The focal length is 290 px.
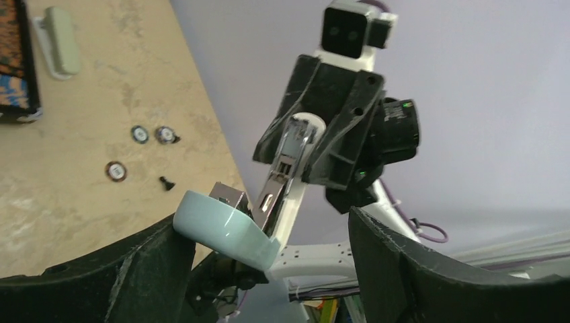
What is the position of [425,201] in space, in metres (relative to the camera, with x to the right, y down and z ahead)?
(0.376, 0.103, 0.794)

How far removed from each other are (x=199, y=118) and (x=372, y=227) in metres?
0.752

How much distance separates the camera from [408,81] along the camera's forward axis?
73.7 cm

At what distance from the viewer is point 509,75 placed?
0.674 meters

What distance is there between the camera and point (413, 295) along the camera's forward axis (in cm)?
7.4

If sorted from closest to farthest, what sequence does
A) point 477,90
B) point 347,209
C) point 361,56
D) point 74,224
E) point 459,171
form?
point 361,56 < point 347,209 < point 74,224 < point 477,90 < point 459,171

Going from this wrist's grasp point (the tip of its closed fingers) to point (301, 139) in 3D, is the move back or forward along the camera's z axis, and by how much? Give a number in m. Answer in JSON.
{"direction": "forward", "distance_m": 0.047}

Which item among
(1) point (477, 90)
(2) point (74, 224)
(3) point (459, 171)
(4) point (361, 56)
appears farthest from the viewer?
(3) point (459, 171)

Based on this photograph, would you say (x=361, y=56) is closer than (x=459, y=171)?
Yes

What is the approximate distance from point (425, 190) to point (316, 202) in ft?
0.993

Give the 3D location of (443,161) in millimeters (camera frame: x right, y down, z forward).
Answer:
(407, -7, 757)

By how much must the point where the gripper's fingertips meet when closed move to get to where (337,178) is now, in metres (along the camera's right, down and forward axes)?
(0.048, -0.012, 0.094)

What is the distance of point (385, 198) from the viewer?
1.375ft

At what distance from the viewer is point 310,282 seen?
93.0cm

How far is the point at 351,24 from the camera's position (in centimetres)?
24.8

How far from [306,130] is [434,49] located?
0.663m

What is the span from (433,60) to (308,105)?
619 mm

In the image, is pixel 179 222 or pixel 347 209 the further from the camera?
pixel 347 209

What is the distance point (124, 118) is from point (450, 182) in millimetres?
794

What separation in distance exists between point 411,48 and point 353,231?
2.354 ft

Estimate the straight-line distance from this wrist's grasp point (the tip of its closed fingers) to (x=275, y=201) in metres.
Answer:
0.024

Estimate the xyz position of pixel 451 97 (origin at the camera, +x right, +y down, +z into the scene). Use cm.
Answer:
(40.5, -16.5, 71.8)

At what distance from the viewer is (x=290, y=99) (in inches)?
9.19

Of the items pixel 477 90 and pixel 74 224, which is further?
pixel 477 90

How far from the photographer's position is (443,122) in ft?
2.415

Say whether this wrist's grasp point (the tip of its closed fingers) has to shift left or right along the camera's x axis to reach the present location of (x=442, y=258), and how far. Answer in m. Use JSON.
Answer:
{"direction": "right", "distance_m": 0.053}

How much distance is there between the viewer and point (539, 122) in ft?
2.239
